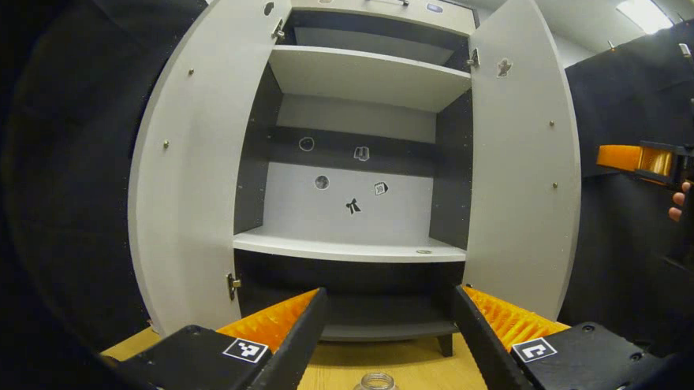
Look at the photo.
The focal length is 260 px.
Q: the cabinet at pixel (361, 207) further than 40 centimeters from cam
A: yep
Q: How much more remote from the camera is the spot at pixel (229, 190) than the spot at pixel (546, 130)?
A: 13.5 centimeters
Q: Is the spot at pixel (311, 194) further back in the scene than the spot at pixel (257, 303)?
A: yep
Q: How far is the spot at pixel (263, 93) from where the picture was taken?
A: 47.2 centimeters
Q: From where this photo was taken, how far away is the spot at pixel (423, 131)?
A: 66.9 centimeters
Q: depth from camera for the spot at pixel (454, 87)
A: 48.9 centimeters
